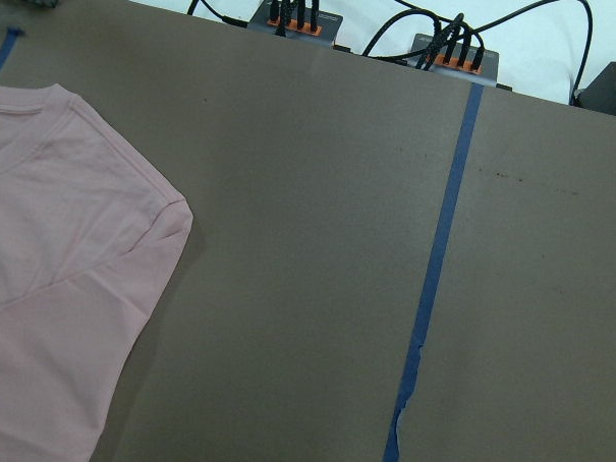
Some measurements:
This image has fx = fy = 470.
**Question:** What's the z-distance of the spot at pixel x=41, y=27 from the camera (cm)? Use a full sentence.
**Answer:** The range from the camera to the spot at pixel x=41, y=27 is 41.7 centimeters.

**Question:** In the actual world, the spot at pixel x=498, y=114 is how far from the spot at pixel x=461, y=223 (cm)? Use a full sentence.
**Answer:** The real-world distance between the spot at pixel x=498, y=114 and the spot at pixel x=461, y=223 is approximately 10.2 centimeters.

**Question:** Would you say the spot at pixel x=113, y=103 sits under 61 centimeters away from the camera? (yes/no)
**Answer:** yes

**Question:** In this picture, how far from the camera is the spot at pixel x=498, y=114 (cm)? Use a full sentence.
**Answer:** The distance between the lens and the spot at pixel x=498, y=114 is 38.5 centimeters.

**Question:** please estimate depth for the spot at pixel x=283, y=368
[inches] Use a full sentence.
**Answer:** The spot at pixel x=283, y=368 has a depth from the camera of 13.0 inches.

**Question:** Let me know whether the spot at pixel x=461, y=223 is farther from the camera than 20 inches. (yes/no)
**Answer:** no

